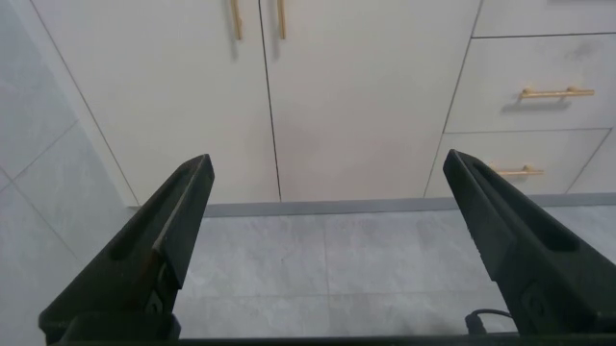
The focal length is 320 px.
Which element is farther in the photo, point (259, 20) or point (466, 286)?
point (466, 286)

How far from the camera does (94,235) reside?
736mm

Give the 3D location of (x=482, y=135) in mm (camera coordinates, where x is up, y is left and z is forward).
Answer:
(104, -438, 778)

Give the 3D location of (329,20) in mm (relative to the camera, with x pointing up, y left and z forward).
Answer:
(293, -42, 582)

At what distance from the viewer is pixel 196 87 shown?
0.66 metres

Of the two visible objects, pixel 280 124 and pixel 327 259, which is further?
pixel 327 259

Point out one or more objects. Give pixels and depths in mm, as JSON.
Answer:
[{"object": "cabinet doors", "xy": [274, 86], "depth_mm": 668}]

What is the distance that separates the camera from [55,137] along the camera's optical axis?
63.0cm

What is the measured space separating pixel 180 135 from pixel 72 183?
245 mm

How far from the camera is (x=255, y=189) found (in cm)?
86.6

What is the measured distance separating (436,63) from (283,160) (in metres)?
0.41

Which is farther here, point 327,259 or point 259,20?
point 327,259

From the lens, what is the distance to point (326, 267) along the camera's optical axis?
868 mm

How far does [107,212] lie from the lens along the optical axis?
789 mm

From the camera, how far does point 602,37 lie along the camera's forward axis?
2.074ft

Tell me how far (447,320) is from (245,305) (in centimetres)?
49.2

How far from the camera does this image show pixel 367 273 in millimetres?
850

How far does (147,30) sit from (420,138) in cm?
62.8
